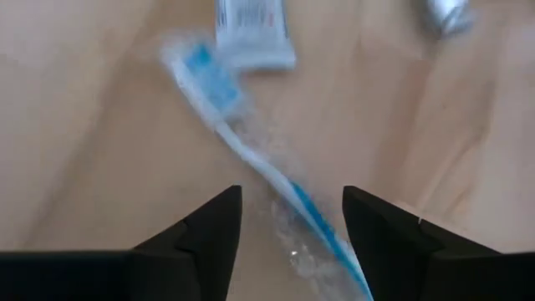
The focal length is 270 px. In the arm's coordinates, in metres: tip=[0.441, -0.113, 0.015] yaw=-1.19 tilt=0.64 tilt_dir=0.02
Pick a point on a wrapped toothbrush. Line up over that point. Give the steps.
Wrapped toothbrush: at (250, 159)
Spot straight below the gripper: (284, 202)
Error right in the image ≈ -0.016 m
Error up in the image ≈ 0.019 m
Image right, in the arm's axes = (cos(yaw), sin(yaw)) = (cos(-1.19), sin(-1.19)) = (0.372, -0.928)
Image up, in the arm's axes = (-sin(yaw), cos(yaw)) = (0.928, 0.372)
Move = error right * image right + error up * image up = -0.016 * (0.372, -0.928) + 0.019 * (0.928, 0.372) = (0.012, 0.022) m
Target = tip + move = (0.441, -0.113) + (0.012, 0.022) = (0.453, -0.091) m
Length of the move = sqrt(0.012^2 + 0.022^2) = 0.025 m
Already lined up (within 0.02 m)? 0.025 >= 0.02, so no
